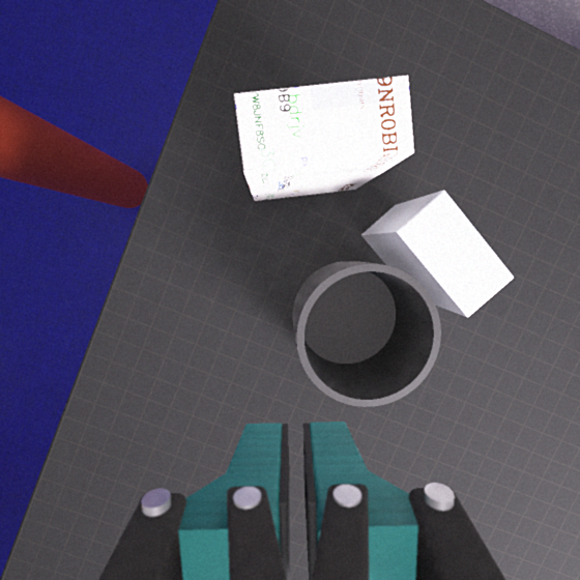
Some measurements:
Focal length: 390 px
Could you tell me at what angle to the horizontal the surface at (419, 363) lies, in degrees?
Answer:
89
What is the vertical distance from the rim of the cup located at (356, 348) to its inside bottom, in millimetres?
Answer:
72
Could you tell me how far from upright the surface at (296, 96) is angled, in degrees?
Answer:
90
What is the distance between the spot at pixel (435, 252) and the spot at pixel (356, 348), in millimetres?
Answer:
122
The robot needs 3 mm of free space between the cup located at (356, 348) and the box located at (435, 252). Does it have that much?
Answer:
Yes.
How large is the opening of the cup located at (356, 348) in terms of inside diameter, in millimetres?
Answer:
84
